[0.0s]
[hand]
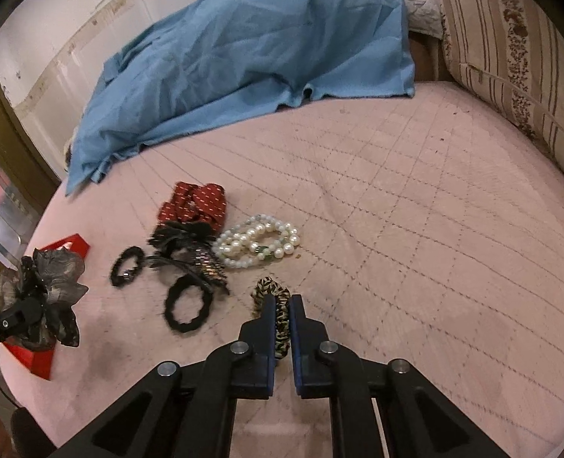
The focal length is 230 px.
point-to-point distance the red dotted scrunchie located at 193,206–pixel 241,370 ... 19 centimeters.
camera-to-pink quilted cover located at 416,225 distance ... 18 centimeters.
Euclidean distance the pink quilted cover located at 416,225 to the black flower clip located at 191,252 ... 19 centimeters.
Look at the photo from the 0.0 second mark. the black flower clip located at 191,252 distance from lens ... 18 centimeters.
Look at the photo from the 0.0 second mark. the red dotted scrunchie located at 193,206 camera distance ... 23 centimeters.
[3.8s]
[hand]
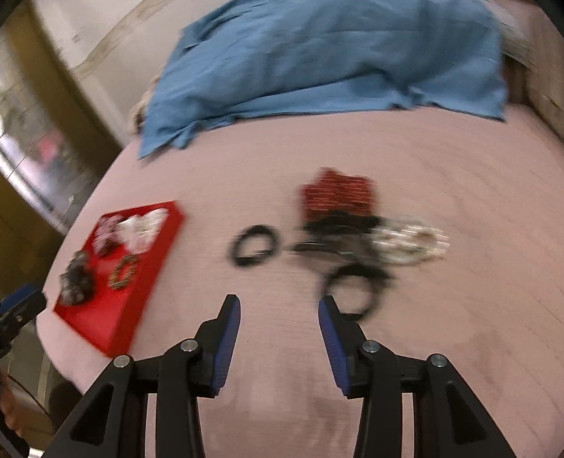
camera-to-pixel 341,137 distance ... 35 centimeters.
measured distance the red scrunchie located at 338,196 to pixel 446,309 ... 15 centimeters.
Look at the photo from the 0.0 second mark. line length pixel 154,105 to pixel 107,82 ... 42 centimeters.
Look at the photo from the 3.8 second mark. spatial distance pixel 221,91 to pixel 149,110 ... 29 centimeters.
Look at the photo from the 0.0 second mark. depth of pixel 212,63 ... 38 centimeters.
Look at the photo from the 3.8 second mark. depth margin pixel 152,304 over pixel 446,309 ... 9 centimeters.
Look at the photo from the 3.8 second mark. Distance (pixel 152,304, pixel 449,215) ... 37 centimeters.
